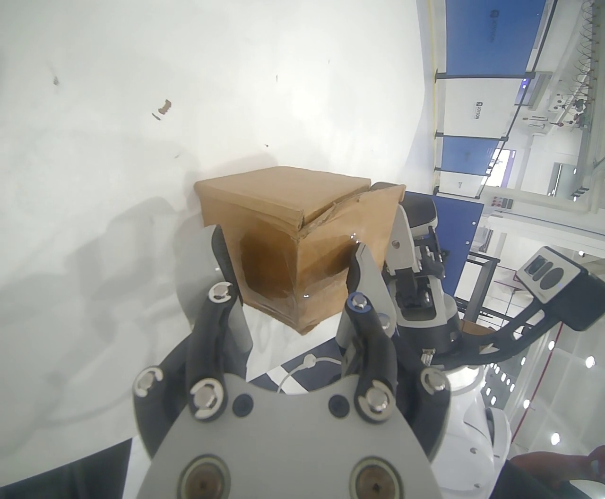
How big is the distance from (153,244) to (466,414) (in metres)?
0.281

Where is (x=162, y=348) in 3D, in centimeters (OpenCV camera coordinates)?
(-8.9, 6.7, 15.0)

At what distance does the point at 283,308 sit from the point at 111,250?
0.092m

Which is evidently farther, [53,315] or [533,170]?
[533,170]

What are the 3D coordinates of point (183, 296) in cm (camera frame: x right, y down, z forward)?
(-4.6, 2.0, 9.4)

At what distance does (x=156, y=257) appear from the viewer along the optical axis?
0.425 feet

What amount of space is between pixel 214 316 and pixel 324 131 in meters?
0.216

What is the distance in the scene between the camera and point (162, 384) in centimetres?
6.8

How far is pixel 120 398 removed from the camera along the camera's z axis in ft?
0.439

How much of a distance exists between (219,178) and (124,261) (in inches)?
2.81

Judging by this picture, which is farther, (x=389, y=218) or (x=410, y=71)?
(x=410, y=71)

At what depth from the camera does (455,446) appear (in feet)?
0.594

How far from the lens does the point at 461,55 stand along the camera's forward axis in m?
2.436

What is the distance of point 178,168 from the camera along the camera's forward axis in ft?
0.410

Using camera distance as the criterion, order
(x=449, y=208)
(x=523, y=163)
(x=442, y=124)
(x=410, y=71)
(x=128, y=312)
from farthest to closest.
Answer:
(x=523, y=163) → (x=442, y=124) → (x=449, y=208) → (x=410, y=71) → (x=128, y=312)

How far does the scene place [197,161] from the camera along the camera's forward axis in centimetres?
13.3

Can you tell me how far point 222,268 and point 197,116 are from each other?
90 mm

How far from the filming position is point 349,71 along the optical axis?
23.4 cm

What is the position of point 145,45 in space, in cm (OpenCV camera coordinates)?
(-6.7, -9.3, 9.5)

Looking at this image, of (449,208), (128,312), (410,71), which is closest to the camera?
(128,312)

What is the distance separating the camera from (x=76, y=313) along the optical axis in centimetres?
10.4

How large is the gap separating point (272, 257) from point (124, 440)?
0.553 feet
